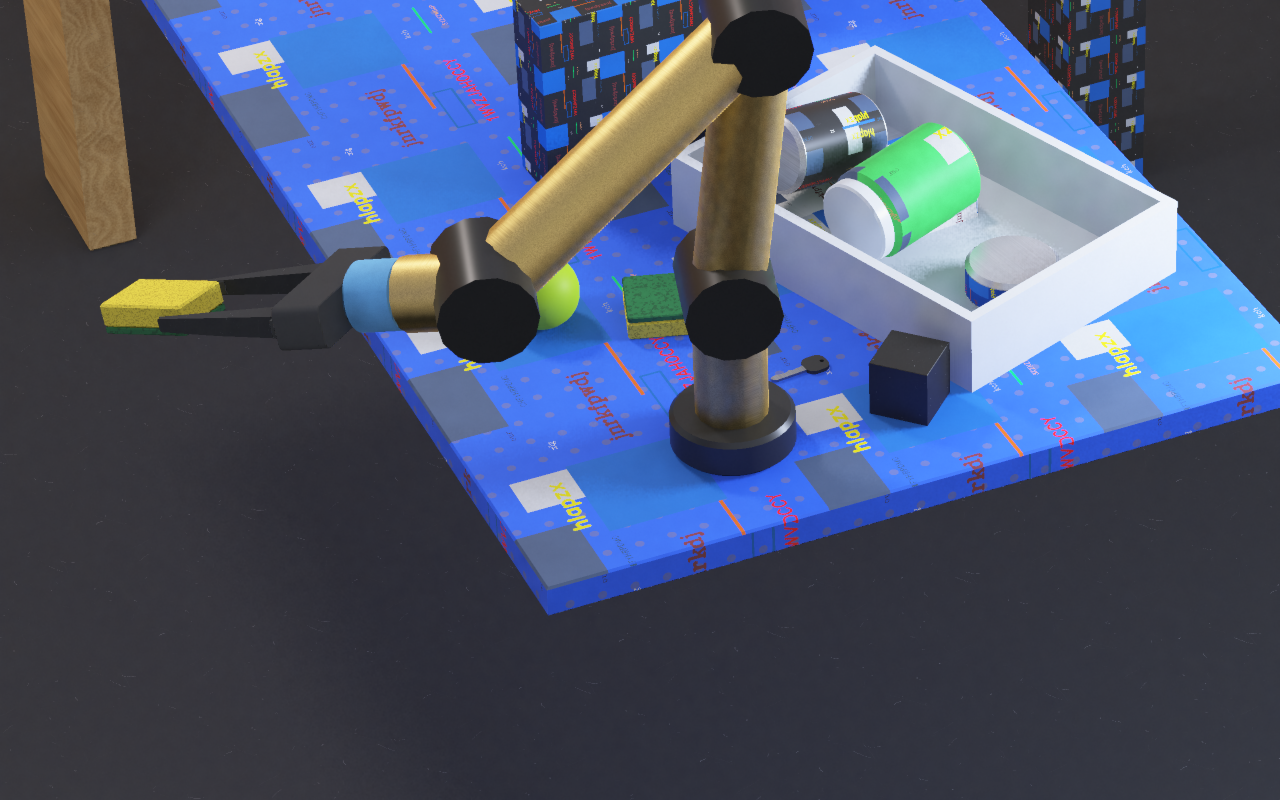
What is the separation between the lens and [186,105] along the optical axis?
6.542m

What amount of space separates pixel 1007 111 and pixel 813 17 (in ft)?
0.829

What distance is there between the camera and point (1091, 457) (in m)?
4.504

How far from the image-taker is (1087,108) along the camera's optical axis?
6.232 m

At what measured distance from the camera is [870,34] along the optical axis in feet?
16.513

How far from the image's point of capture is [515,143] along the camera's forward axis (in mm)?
4901

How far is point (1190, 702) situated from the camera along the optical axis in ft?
18.060

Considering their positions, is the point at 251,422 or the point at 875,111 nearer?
the point at 875,111

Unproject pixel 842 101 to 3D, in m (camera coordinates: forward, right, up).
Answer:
(4.743, 0.183, 0.270)

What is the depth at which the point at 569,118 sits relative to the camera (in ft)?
15.697

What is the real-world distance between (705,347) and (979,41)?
2.447 feet

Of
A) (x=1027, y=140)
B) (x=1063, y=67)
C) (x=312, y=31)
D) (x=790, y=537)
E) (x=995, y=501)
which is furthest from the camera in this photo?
(x=1063, y=67)

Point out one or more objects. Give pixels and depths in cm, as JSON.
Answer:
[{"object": "can", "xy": [828, 140], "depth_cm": 470.5}, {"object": "key", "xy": [807, 366], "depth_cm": 458.2}]

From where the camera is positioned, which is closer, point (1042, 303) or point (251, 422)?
point (1042, 303)

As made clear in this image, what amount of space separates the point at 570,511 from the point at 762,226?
0.299 m

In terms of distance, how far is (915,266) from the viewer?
470.3cm

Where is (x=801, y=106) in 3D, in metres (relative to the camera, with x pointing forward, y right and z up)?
(4.727, 0.146, 0.265)

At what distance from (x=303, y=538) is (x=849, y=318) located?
1310mm
